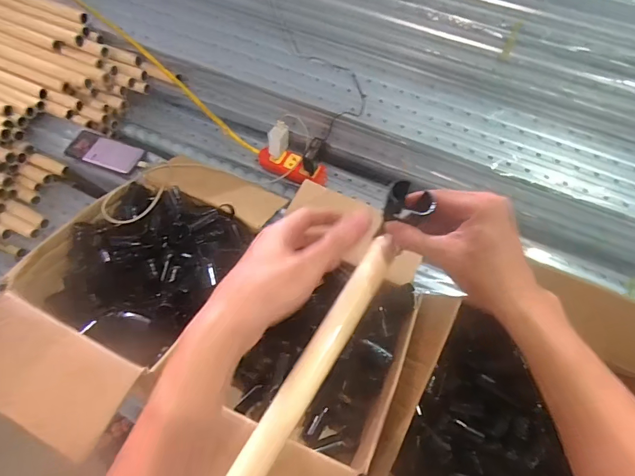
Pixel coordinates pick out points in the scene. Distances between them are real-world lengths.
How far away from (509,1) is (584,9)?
11.6cm

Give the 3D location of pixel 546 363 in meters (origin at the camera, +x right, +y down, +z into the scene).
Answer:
(0.176, 0.096, 0.319)

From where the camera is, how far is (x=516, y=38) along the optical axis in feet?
2.450

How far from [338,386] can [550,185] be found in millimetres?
537

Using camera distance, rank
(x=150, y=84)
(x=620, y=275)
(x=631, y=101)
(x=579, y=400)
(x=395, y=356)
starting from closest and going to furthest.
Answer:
1. (x=579, y=400)
2. (x=395, y=356)
3. (x=631, y=101)
4. (x=620, y=275)
5. (x=150, y=84)

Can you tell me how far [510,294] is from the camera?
32.5cm

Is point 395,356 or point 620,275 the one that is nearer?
point 395,356

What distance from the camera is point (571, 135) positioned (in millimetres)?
814

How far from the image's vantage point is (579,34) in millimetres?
707

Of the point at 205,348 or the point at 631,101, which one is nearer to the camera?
the point at 205,348

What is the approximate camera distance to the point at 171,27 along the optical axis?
0.923 m

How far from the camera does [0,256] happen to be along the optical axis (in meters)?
0.904

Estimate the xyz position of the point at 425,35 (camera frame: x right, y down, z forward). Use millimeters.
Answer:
(208, -390, 800)

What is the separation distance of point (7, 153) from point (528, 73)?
1053mm

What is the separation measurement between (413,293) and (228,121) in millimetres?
580

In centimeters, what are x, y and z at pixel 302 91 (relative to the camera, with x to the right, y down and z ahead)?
(-3.1, -31.0, 87.9)

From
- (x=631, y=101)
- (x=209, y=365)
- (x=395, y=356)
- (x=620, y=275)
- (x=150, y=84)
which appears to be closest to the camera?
(x=209, y=365)

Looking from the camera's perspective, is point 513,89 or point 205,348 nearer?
point 205,348

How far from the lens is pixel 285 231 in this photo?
0.334 meters

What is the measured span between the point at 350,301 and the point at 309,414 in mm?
382

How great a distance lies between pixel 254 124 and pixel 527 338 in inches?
30.69

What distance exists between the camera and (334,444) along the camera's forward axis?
64.3 cm

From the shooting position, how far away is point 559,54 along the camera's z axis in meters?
0.740
